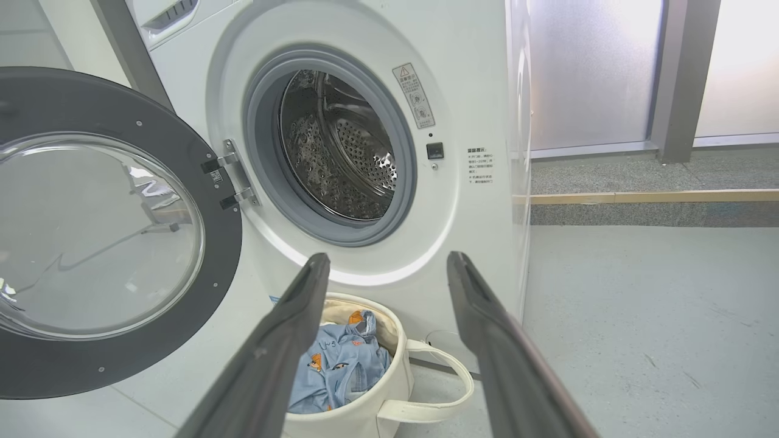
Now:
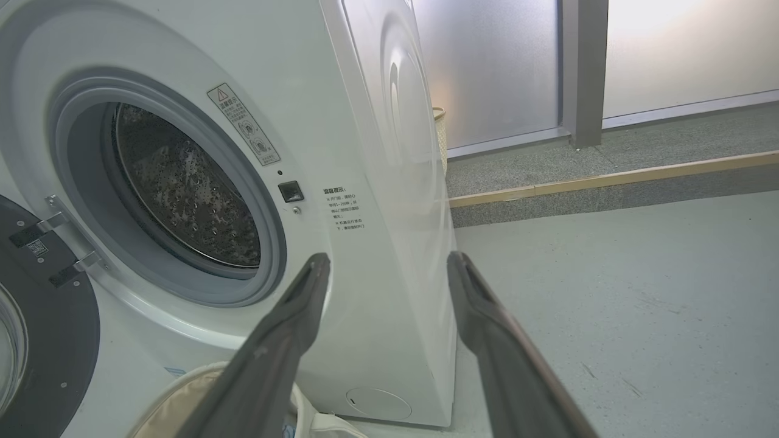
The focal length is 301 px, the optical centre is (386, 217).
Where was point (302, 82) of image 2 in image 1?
[476, 66]
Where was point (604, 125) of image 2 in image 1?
[695, 143]
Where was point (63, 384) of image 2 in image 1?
[215, 284]
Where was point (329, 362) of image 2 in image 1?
[423, 302]
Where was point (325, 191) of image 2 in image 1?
[469, 150]
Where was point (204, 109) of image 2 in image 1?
[385, 81]
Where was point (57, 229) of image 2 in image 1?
[227, 166]
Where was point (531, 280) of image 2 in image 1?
[601, 278]
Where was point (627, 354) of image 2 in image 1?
[692, 354]
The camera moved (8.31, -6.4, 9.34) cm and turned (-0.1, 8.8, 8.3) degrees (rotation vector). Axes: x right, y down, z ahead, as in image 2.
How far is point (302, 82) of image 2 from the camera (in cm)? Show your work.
Match in image 1: (476, 66)
Lens distortion: small
With the camera's turn undone = (476, 66) rotated by (0.1, -8.8, -8.3) degrees = (406, 62)
Shift in x = 406 - 302 = 104 px
Pixels from centre = 406 - 386 = 20 px
Depth = (focal length × move right - pixels from centre × move ahead) / shift = (301 × 8.31 - 20 × 9.34) / 104 = (2501.31 - 186.8) / 104 = 2314.51 / 104 = 22.3 cm
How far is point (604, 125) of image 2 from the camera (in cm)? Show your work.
Match in image 1: (695, 143)
Lens distortion: too large to triangulate
Depth by eye ≈ 92.5 cm
